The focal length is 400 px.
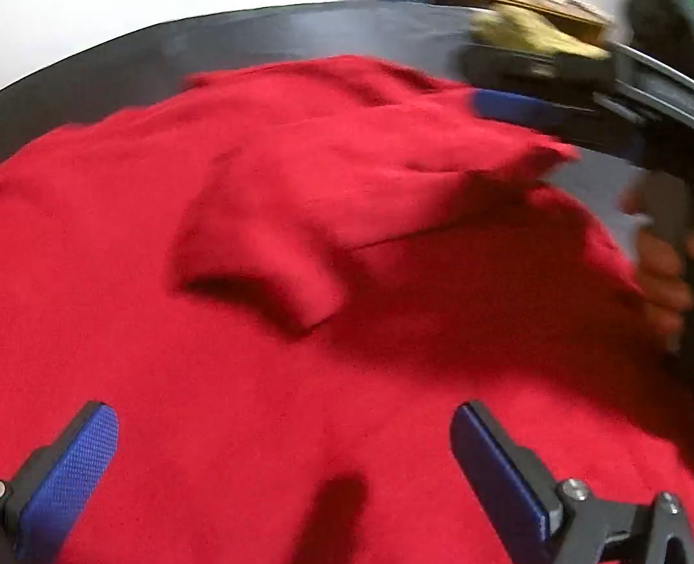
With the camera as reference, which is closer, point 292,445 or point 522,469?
point 522,469

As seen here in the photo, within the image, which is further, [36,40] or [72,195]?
[36,40]

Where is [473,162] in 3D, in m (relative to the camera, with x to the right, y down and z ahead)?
(0.095, -0.087, 0.278)

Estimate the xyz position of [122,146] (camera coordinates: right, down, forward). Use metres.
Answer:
(-0.166, -0.105, 0.258)

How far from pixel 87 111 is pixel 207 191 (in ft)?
0.66

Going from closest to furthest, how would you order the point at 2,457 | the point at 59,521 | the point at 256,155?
the point at 59,521 < the point at 2,457 < the point at 256,155

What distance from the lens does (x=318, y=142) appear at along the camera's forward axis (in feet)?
0.89

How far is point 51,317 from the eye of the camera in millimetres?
173

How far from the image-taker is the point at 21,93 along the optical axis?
1.063ft

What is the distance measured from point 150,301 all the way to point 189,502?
10.3 centimetres

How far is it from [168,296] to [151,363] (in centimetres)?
3.8

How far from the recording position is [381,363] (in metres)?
0.19

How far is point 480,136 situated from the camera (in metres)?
0.29

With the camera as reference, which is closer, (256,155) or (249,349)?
(249,349)

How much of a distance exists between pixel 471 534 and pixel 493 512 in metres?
0.08

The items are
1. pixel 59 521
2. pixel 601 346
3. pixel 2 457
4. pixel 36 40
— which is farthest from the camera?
pixel 36 40

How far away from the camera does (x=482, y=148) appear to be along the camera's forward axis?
0.941 ft

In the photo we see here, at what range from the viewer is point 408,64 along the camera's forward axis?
0.40 m

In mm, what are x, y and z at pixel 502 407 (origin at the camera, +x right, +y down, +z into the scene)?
(77, 59, 179)

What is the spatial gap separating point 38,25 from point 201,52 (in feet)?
4.28

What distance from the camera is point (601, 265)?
0.24 m

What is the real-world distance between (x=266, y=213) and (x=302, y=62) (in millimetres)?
211

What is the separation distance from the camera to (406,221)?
23.6 cm
